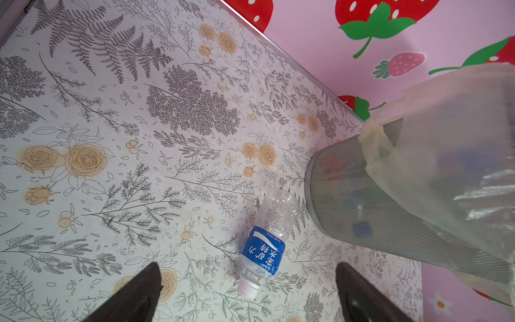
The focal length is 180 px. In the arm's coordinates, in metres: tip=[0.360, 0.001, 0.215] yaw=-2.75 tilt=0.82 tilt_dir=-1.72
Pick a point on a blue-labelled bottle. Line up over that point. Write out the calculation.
Blue-labelled bottle: at (263, 237)
Spot straight below the gripper: (181, 233)
Offset right in the picture ~ 0.103 m
Offset up in the picture ~ -0.005 m
Picture right, in the arm's axes = (cos(yaw), sin(yaw)) = (cos(-2.75), sin(-2.75)) = (-0.924, -0.382)
Picture up, in the arm's axes = (-sin(yaw), cos(yaw)) = (0.382, -0.924)
Move = offset right * picture right + offset up * picture up = 0.103 * (-0.924, -0.382) + (-0.005) * (0.382, -0.924) = (-0.097, -0.035) m
Target = tip + move = (0.360, 0.001) + (-0.097, -0.035) = (0.263, -0.034) m
Length of the move = sqrt((-0.097)**2 + (-0.035)**2) = 0.103 m
Lined up before the move (within 0.02 m)? 0.103 >= 0.02, so no
